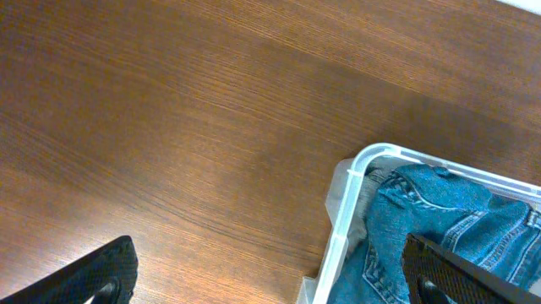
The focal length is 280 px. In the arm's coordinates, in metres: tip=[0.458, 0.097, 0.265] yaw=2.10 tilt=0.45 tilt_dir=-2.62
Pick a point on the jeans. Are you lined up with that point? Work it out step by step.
Jeans: at (431, 203)
Spot straight below the gripper: (270, 176)
Offset right in the image ≈ 0.141 m
Offset up in the image ≈ -0.011 m
Image right, in the arm's axes = (cos(yaw), sin(yaw)) = (cos(2.10), sin(2.10)) = (-0.505, 0.863)
Image up, in the arm's axes = (-sin(yaw), cos(yaw)) = (-0.863, -0.505)
Move = offset right · image right + offset up · image up = 0.141 · (-0.505, 0.863) + (-0.011) · (-0.863, -0.505) = (-0.062, 0.127) m
Target = tip + move = (0.458, 0.097) + (-0.062, 0.127) = (0.396, 0.224) m
Distance to move = √((-0.062)² + 0.127²) = 0.141 m
Lined up (within 0.02 m)? 0.141 ≥ 0.02, so no
